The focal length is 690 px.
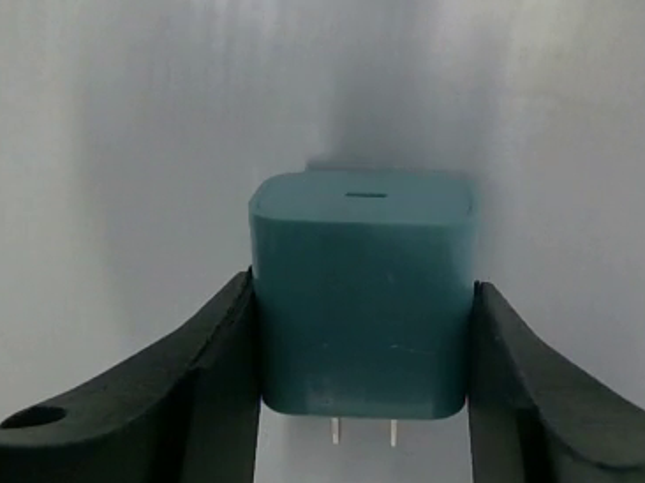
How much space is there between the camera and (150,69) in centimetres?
15.1

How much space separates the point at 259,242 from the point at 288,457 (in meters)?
0.081

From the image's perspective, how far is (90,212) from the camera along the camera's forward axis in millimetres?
165

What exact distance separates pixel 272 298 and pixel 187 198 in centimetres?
4.3

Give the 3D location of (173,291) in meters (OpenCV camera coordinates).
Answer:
(-0.035, 0.012, 0.170)

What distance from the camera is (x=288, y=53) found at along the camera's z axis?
0.145m

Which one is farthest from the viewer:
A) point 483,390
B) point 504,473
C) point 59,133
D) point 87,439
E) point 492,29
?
point 59,133

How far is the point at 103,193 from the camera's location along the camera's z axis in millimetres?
163

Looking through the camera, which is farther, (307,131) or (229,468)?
(307,131)

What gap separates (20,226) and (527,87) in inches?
4.74

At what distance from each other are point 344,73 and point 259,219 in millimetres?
41

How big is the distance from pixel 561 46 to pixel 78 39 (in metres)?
0.102

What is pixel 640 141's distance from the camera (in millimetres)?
142

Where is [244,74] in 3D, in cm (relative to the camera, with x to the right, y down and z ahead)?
(-1.6, -3.6, 14.8)

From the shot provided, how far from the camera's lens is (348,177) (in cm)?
14.4

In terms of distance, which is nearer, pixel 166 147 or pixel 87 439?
pixel 87 439

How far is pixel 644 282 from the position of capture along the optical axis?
0.153m

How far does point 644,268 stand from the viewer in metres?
0.152

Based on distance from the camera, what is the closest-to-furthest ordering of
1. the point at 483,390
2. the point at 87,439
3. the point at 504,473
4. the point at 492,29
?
1. the point at 87,439
2. the point at 504,473
3. the point at 483,390
4. the point at 492,29

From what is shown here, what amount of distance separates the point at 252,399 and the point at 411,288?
34 millimetres

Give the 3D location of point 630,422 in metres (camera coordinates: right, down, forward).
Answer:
(0.034, 0.020, 0.073)

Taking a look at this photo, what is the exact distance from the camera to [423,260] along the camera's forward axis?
0.403ft

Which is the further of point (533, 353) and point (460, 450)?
point (460, 450)
